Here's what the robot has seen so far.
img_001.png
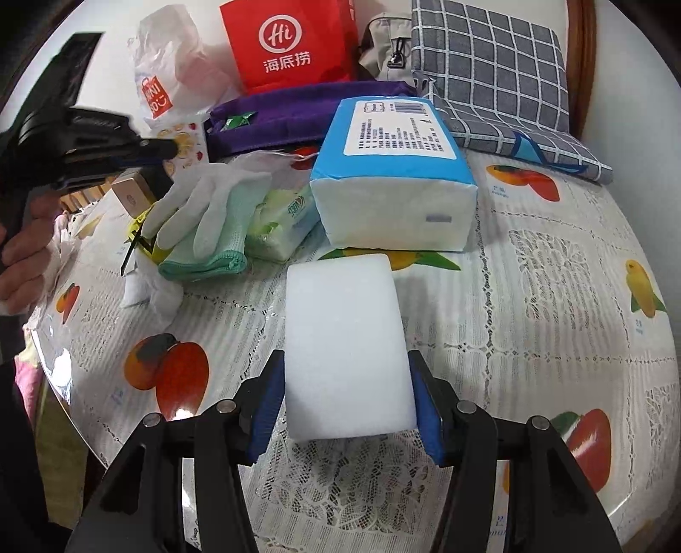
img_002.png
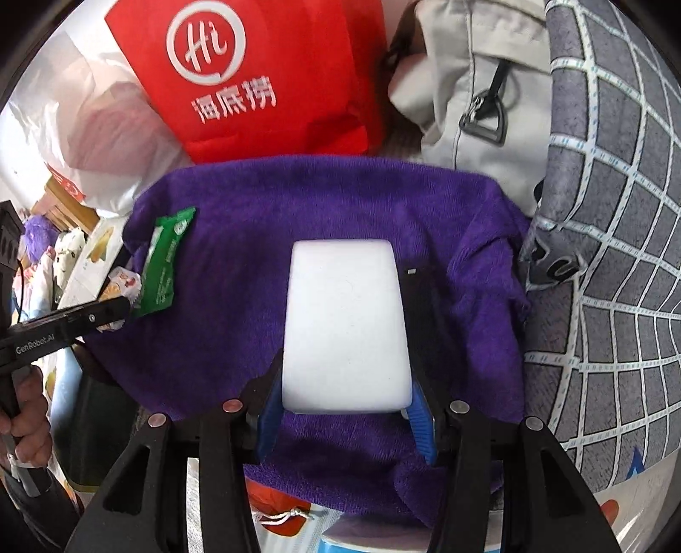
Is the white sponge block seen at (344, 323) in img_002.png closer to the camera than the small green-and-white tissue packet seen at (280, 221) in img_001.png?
Yes.
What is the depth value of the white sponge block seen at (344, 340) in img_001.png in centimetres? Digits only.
11
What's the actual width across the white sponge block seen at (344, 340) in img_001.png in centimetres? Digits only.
5
